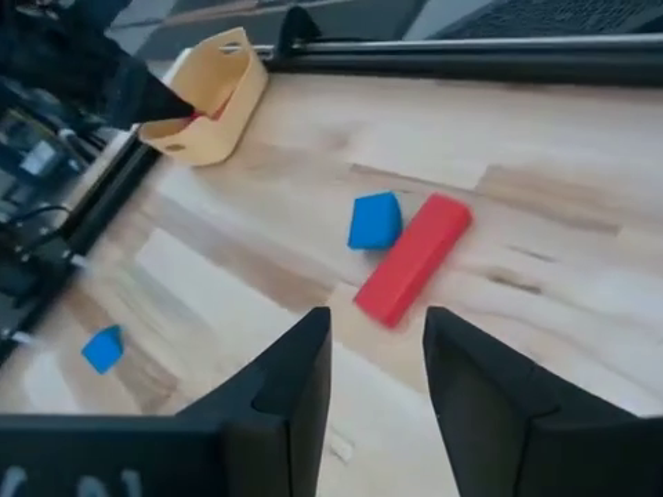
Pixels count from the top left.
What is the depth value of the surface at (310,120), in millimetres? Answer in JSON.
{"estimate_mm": 444}
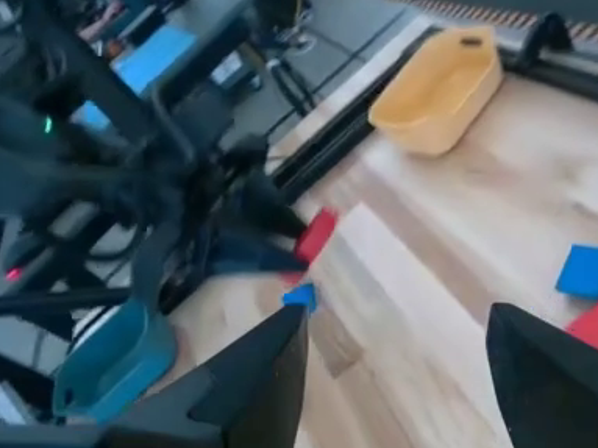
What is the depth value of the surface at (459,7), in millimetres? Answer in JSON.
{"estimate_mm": 2615}
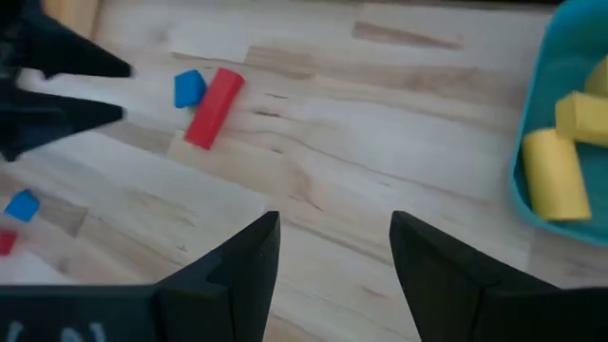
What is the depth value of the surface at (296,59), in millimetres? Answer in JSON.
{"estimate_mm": 328}
